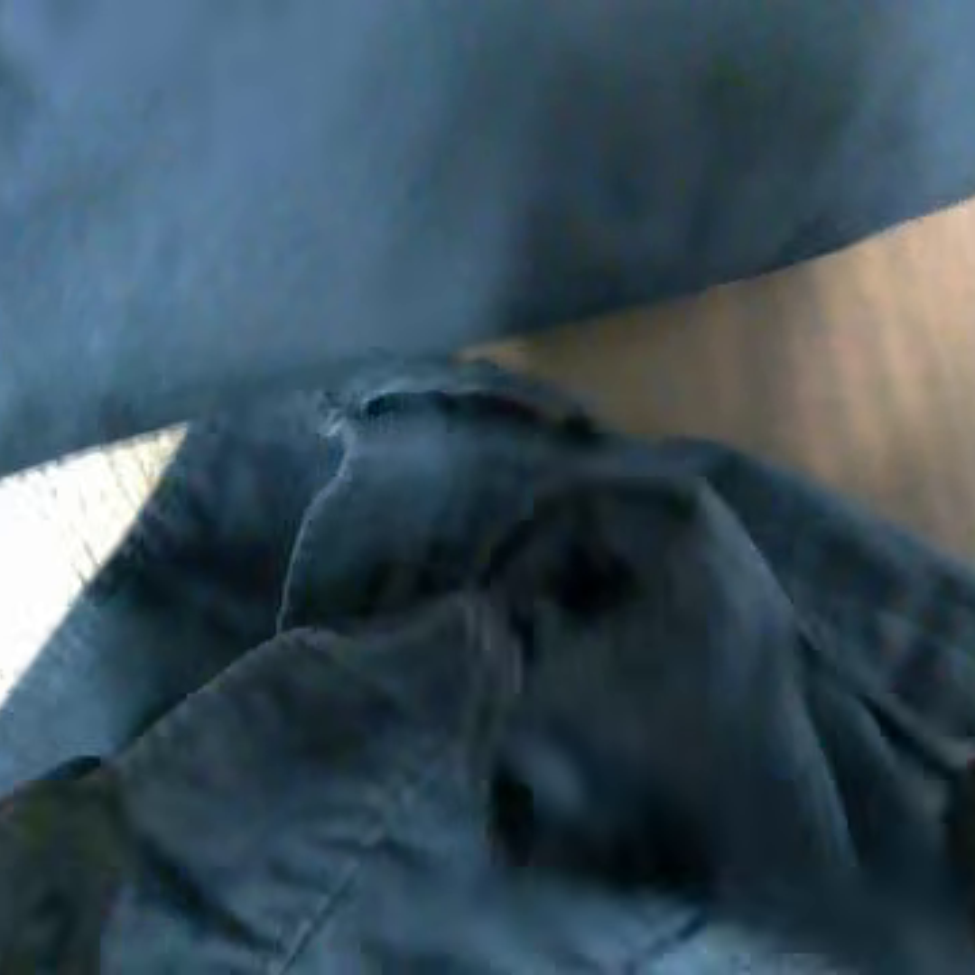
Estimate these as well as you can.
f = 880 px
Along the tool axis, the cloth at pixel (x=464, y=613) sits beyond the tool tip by 0.049 meters.
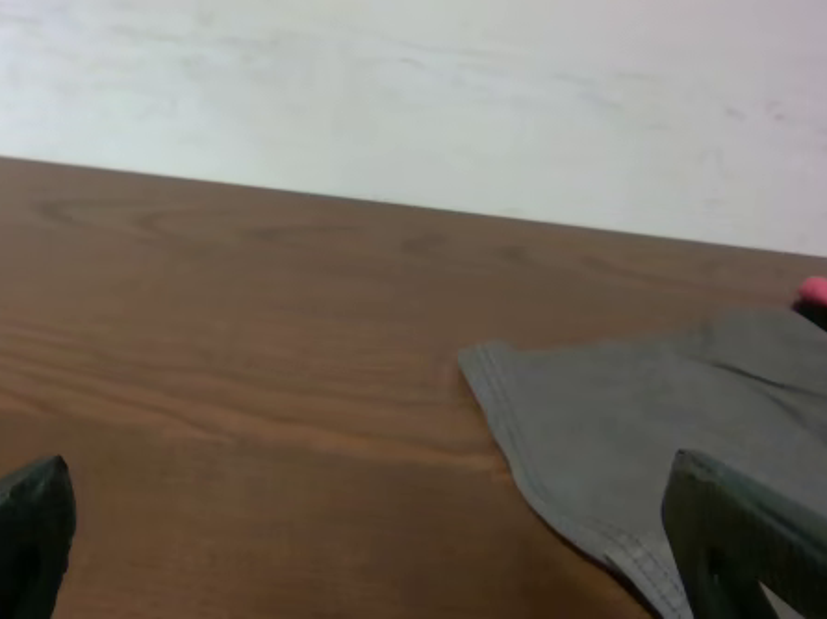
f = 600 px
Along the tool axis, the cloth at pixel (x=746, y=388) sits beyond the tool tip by 0.240 meters.
